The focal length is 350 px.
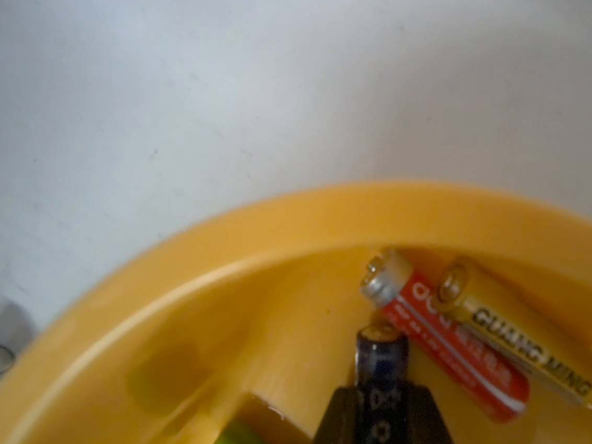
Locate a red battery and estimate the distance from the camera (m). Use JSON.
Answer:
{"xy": [449, 350], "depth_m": 0.078}

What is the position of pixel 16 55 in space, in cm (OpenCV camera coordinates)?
(-7.0, -4.1, 10.8)

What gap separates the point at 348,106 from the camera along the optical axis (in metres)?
0.090

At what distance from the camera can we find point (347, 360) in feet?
0.314

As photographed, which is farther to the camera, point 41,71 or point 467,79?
point 41,71

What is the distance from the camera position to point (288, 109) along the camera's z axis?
93mm

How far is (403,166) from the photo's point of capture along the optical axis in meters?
0.088

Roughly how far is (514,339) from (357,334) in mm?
37

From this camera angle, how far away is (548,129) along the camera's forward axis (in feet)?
0.260

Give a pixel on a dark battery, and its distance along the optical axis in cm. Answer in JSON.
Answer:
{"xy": [382, 350], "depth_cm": 8.0}

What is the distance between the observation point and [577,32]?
7.6cm

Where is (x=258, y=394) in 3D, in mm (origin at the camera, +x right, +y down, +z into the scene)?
(-9, 44, 103)

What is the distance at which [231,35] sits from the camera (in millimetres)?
95

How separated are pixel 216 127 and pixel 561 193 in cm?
9.3

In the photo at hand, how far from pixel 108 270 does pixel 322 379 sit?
6.3cm

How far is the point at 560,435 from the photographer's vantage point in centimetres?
8.5

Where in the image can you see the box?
(255, 232)

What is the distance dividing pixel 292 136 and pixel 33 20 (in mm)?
72

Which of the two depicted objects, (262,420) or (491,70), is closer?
(491,70)
